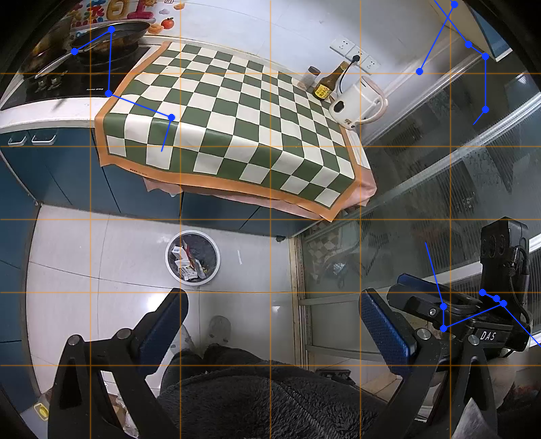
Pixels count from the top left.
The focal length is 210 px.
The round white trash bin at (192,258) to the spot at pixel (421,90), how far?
135.6 centimetres.

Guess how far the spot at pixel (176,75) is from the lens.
50.0 centimetres.

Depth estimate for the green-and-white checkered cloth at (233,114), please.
52.7 centimetres.

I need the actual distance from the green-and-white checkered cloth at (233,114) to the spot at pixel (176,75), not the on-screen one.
28.4 centimetres.

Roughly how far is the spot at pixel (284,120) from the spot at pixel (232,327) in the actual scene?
103.1 centimetres.

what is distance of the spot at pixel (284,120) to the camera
61.6 centimetres.

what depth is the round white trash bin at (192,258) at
92.4 centimetres.

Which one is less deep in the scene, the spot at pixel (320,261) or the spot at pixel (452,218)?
The spot at pixel (452,218).

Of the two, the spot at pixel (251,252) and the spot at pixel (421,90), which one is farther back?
The spot at pixel (251,252).

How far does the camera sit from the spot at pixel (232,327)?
105.6 centimetres.

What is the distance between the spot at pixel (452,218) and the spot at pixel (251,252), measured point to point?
107.2 centimetres.

